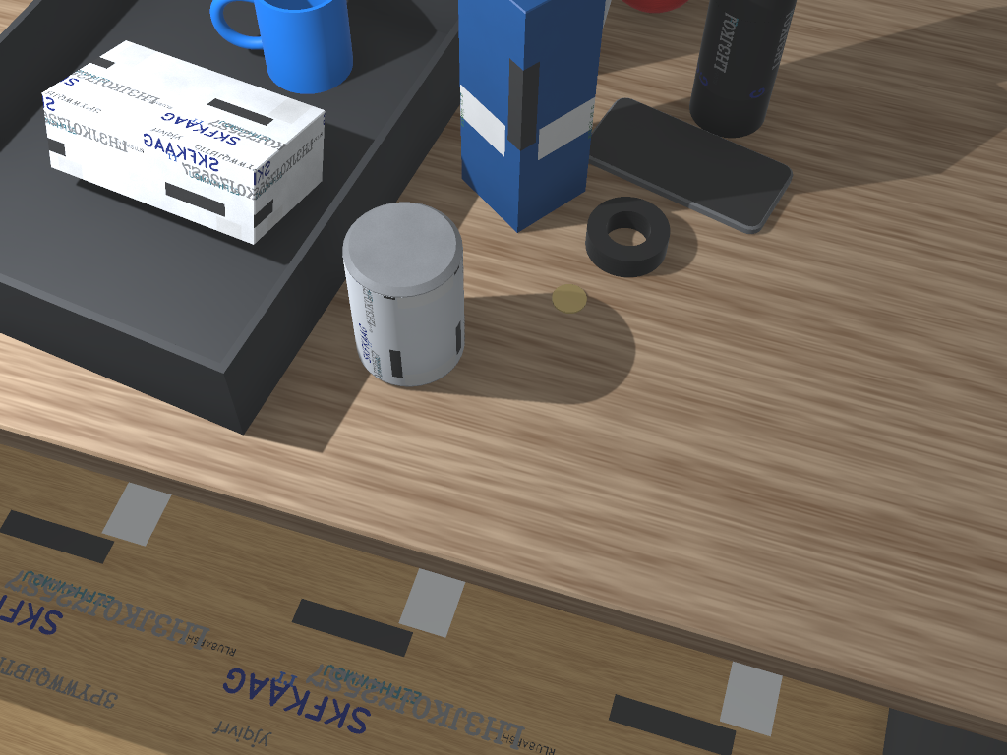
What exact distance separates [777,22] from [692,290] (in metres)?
0.196

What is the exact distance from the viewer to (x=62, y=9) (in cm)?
95.2

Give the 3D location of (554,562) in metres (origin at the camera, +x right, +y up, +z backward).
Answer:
(0.031, -0.115, -0.770)

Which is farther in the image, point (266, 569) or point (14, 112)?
point (266, 569)

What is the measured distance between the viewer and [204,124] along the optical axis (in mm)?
855

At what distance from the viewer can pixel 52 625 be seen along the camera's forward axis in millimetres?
1457

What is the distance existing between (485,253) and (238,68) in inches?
10.60

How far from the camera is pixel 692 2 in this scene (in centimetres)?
104.6

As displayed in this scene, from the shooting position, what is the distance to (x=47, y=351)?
2.773ft

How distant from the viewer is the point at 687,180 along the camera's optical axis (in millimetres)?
929

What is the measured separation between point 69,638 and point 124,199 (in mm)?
723

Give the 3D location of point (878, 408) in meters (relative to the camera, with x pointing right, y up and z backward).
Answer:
(0.251, -0.021, -0.833)

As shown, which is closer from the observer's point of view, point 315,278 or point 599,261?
point 315,278

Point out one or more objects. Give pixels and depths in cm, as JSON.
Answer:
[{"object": "box", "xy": [185, 140], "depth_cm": 83.8}]

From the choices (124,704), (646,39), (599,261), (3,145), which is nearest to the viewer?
(599,261)

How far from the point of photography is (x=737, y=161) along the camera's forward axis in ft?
3.082

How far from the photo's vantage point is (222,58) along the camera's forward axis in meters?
0.998

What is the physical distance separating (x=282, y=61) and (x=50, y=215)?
209mm
